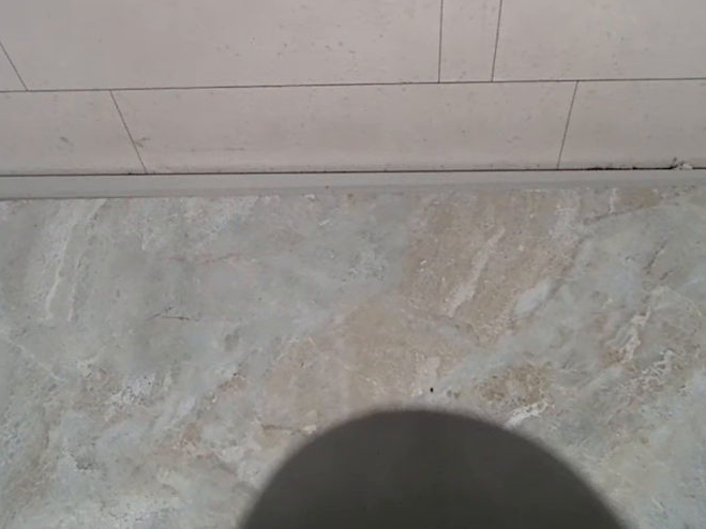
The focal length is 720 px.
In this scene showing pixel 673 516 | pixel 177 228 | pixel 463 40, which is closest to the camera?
pixel 673 516

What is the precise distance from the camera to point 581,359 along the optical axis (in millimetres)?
472

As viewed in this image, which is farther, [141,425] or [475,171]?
[475,171]

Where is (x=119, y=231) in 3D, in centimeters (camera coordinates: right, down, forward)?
(-17.2, -2.5, 54.5)

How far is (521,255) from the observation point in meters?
0.510

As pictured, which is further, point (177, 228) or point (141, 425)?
point (177, 228)

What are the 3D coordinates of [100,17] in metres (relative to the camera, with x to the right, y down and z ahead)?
(-0.163, -0.151, 0.466)

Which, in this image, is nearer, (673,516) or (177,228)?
(673,516)

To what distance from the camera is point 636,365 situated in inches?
18.44

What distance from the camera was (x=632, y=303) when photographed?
0.487 m

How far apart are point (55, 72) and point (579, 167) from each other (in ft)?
1.304

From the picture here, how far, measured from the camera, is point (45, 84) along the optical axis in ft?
1.701

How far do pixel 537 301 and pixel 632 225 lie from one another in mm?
94

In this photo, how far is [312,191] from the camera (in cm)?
54.8

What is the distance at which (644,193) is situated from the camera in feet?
1.725

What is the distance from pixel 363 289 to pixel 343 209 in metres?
0.065

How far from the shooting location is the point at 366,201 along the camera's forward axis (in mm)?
541

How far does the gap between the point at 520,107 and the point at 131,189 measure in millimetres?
301

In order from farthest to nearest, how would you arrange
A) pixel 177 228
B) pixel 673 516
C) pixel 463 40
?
pixel 177 228, pixel 463 40, pixel 673 516

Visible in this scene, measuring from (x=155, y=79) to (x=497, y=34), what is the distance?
9.49 inches

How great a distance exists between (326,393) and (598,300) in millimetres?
193

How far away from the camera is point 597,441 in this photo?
1.470 feet

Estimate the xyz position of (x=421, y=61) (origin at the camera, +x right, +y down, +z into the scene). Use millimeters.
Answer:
(48, -131, 483)
